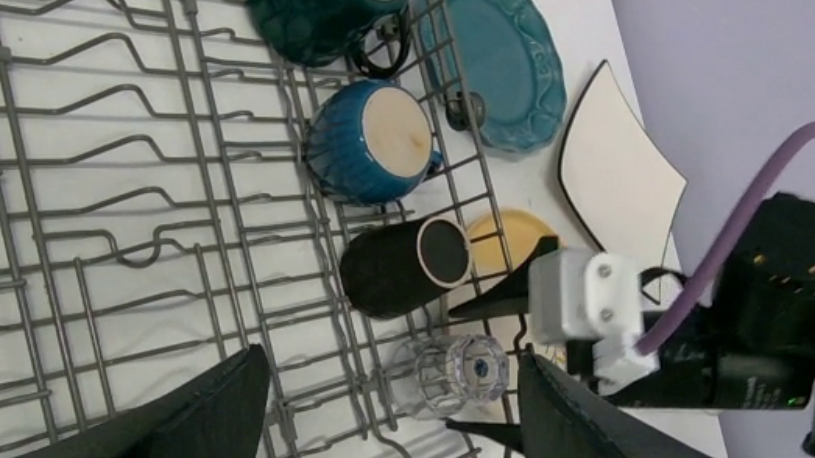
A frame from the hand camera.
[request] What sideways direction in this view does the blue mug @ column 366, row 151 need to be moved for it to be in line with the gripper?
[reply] right
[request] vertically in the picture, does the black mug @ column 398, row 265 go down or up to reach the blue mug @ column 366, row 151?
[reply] up
